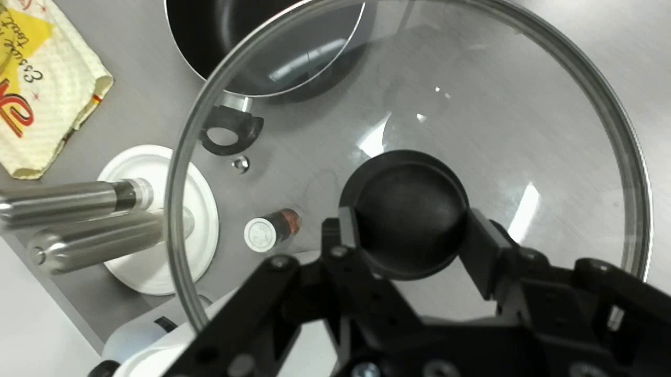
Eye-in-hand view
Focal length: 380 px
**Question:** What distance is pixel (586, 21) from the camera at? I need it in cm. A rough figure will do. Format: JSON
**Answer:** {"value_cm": 43}

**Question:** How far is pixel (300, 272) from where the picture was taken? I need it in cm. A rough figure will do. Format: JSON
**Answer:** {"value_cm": 12}

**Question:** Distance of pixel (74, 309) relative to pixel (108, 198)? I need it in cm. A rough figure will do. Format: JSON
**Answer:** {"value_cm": 30}

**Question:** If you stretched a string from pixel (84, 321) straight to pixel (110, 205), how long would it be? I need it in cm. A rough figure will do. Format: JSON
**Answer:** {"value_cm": 29}

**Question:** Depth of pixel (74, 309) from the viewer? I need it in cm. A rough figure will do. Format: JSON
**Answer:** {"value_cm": 68}

